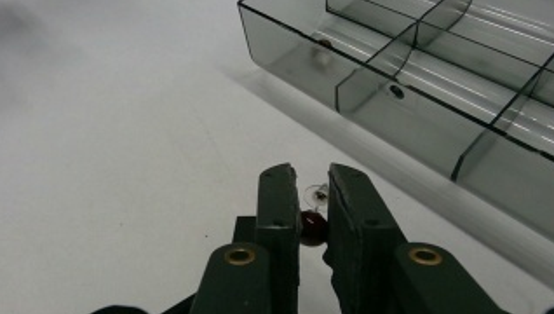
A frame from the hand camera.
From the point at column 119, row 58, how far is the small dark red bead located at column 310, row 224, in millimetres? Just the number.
199
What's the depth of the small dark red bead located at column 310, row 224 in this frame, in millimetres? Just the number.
97
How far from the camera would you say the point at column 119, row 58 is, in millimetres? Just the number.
243
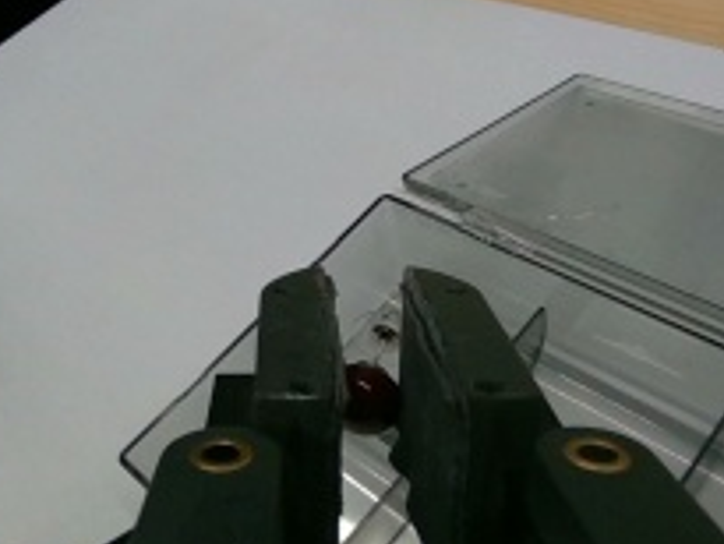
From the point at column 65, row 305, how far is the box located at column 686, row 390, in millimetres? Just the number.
240
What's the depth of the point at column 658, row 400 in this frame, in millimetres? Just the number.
237
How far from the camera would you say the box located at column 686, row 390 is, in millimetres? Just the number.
224
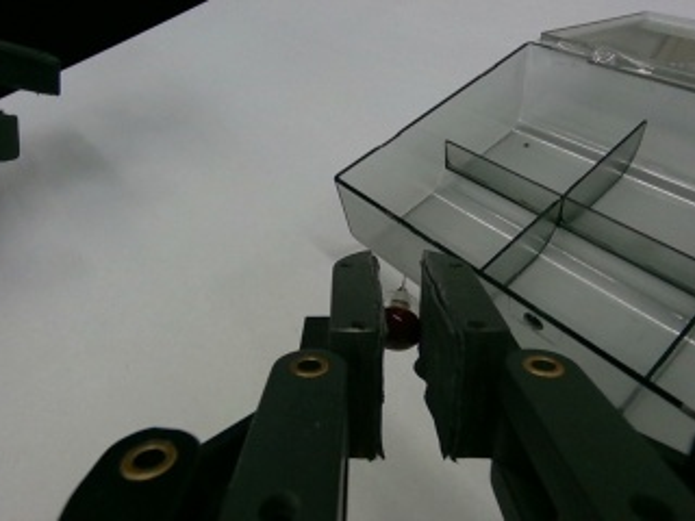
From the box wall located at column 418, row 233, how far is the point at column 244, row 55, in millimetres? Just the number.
282
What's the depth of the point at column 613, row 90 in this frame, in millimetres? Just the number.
199
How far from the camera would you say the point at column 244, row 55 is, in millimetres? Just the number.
369
